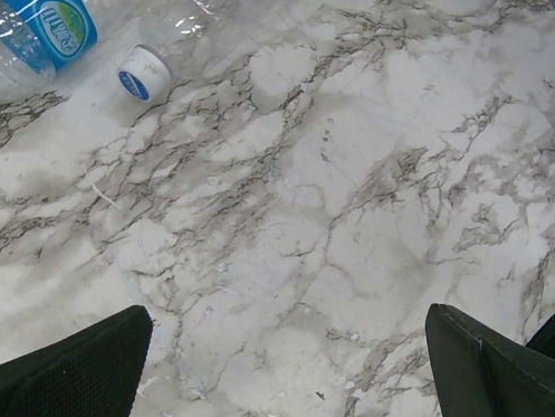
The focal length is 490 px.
[request] Which would a vertical shutter slit moving right-to-left across the frame expose last, the bottle at (x=18, y=27) or the white cap at (x=143, y=69)?
[reply] the bottle
[request] Panning a tight window horizontally from the bottle at (x=18, y=27) toward the white cap at (x=143, y=69): is that a pan to the right or left?
[reply] right
